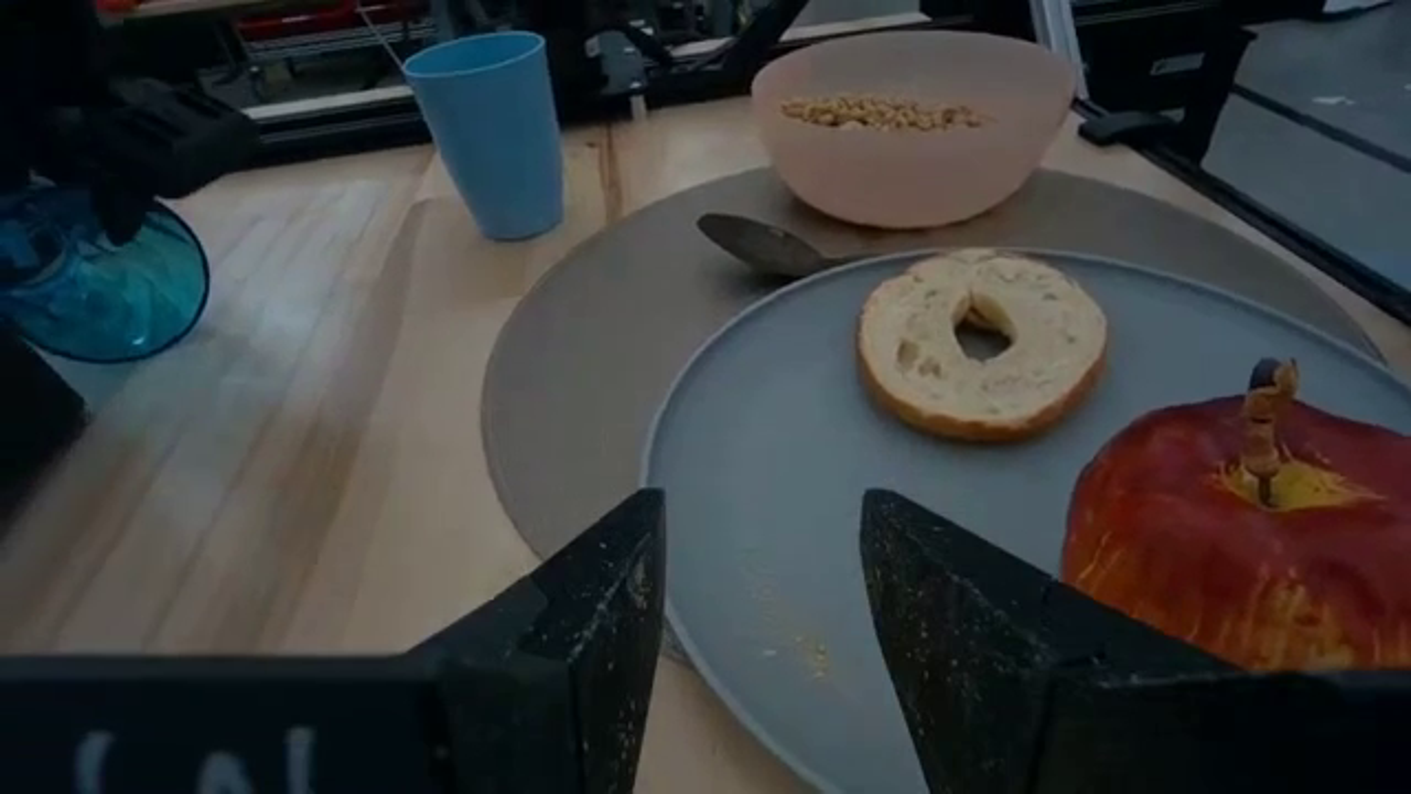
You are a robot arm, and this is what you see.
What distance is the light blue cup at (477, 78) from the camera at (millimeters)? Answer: 365 millimeters
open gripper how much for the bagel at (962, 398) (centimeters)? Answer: 9.3 centimeters
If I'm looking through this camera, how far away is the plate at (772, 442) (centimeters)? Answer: 27.2 centimeters
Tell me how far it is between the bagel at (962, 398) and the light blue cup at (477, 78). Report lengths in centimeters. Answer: 28.8 centimeters
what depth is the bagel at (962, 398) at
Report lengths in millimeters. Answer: 264 millimeters
